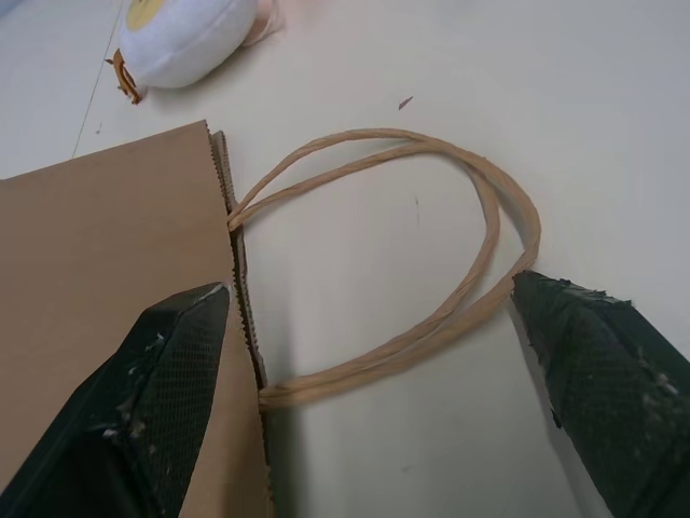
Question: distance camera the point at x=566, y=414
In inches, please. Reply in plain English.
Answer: Its depth is about 3.2 inches.

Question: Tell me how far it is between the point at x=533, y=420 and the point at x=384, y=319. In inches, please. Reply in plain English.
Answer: Best guess: 1.9 inches.

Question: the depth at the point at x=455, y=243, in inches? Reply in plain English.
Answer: It's 5.1 inches away.

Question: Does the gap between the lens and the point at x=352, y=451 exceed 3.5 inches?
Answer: yes

